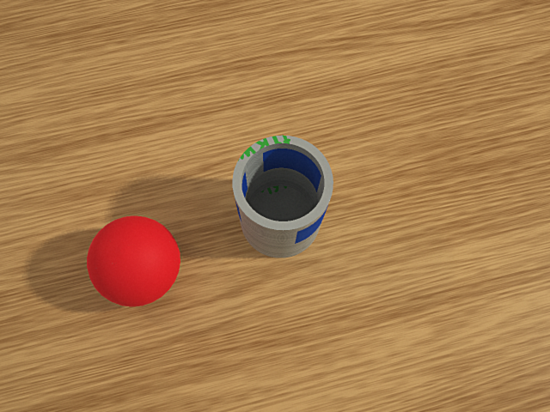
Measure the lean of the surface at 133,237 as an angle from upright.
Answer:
68°
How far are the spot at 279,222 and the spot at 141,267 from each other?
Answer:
0.082 m
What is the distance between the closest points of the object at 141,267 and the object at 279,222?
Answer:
0.041 m
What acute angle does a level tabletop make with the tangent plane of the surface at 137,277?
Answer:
37°
